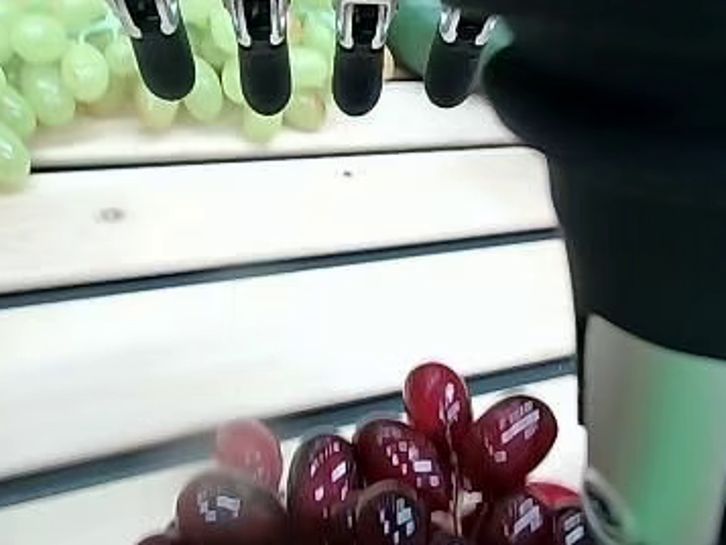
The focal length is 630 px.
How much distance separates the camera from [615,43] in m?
0.05

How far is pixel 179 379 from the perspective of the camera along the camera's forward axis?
0.23m

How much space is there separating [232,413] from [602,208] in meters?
0.18

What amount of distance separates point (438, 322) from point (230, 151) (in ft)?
0.45

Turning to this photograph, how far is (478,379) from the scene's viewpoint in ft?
0.85

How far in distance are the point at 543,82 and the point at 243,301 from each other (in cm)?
21.0

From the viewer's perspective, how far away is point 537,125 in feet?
0.21

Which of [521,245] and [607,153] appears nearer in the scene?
[607,153]

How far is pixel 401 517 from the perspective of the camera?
0.13 m

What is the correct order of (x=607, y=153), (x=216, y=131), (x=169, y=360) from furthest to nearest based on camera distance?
(x=216, y=131), (x=169, y=360), (x=607, y=153)

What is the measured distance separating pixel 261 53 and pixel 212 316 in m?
0.12

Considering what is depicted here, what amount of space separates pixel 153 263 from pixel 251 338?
0.05 meters

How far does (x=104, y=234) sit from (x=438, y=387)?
0.529 feet

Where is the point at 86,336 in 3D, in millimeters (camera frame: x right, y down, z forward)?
(-102, 24, 233)

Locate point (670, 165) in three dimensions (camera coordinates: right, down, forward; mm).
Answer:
(26, -9, 56)

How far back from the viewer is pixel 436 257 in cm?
30.0

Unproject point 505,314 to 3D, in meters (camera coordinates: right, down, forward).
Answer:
(0.064, 0.019, 0.285)

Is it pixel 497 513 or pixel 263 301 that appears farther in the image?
pixel 263 301

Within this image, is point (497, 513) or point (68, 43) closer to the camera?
point (497, 513)

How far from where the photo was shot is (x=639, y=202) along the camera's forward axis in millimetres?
61

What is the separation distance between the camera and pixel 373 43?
16.5 centimetres

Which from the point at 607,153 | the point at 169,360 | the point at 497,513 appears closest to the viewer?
the point at 607,153

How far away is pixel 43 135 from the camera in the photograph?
293 millimetres
